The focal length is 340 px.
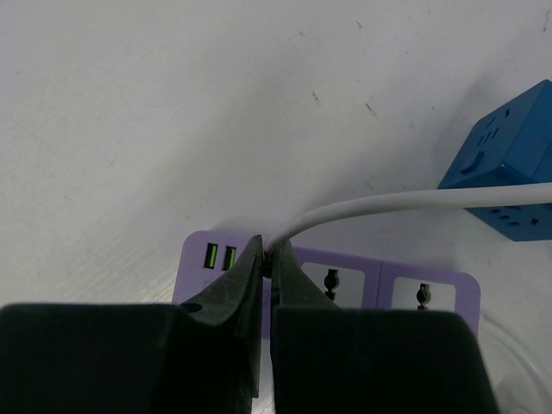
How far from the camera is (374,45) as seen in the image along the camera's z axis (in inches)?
9.06

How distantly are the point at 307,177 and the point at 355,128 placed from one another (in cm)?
4.6

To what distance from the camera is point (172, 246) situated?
0.20 meters

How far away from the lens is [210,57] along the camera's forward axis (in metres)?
0.22

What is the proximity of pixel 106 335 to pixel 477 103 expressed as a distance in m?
0.26

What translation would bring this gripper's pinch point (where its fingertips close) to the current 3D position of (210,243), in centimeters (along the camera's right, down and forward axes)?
(-3.2, 0.1, 2.4)

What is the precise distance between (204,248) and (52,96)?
14.2cm

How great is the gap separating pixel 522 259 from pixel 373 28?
0.596 ft

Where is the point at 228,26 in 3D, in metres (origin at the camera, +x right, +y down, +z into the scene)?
(-0.036, -0.119, 0.224)

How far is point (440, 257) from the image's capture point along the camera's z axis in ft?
0.69

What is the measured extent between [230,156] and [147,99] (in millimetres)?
64

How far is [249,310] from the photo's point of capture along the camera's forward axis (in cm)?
8.1

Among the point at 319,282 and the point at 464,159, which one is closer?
the point at 319,282

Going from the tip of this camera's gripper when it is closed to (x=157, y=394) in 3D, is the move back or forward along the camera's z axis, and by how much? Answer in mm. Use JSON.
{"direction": "back", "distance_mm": 116}

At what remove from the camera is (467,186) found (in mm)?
190

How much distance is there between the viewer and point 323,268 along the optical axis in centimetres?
17.5

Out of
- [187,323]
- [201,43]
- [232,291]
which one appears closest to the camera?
[187,323]

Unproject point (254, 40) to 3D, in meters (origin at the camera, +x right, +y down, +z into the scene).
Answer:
(-0.019, -0.109, 0.224)

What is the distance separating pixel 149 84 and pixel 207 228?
0.10 metres

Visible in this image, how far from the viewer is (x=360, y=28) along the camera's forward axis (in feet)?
0.76

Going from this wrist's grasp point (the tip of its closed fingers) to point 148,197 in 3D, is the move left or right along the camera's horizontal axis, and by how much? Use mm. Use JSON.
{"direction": "left", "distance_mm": 75}

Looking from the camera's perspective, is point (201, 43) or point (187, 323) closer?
point (187, 323)

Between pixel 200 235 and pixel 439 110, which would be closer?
pixel 200 235

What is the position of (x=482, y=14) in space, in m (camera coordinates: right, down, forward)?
(0.143, -0.137, 0.240)

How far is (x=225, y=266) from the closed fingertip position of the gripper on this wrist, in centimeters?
3.5

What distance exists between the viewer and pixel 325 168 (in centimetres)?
21.4

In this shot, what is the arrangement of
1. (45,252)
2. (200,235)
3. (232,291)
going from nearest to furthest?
1. (232,291)
2. (200,235)
3. (45,252)
